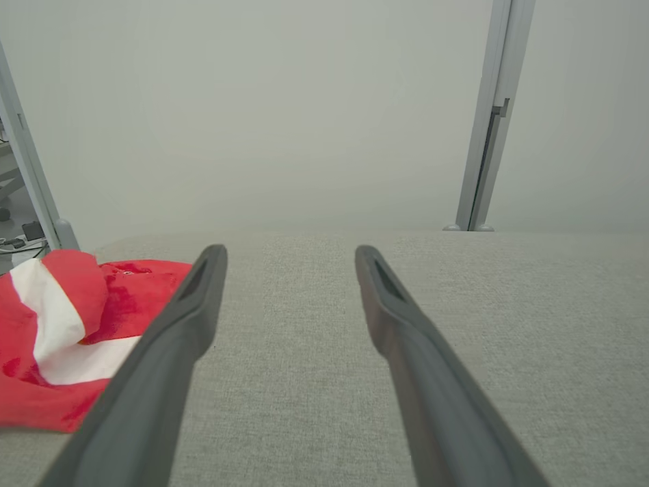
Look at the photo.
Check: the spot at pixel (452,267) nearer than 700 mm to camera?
Yes

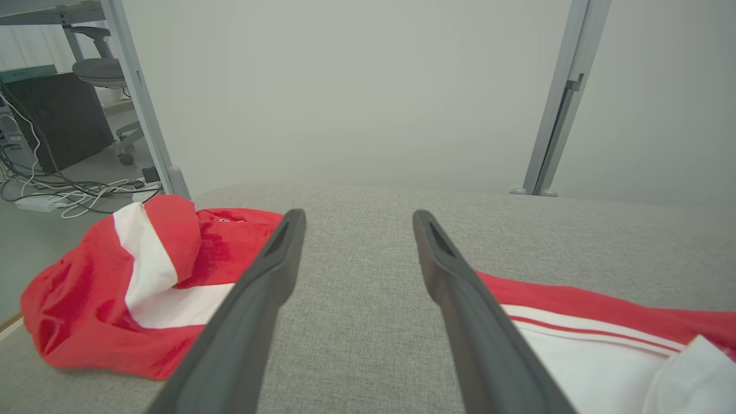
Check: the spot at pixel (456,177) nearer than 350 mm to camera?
No

